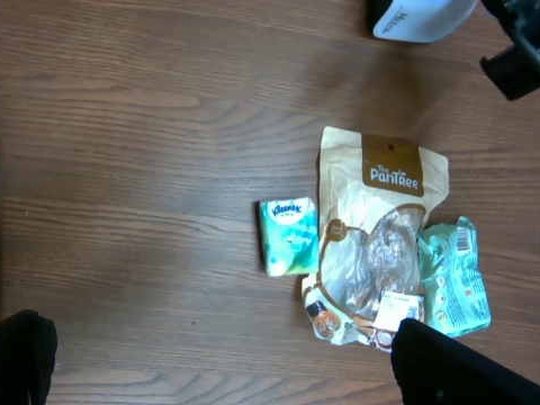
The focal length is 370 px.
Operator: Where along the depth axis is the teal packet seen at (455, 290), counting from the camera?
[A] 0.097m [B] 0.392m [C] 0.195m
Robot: B
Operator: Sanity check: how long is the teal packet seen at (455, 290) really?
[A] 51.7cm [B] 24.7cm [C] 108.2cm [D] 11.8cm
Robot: D
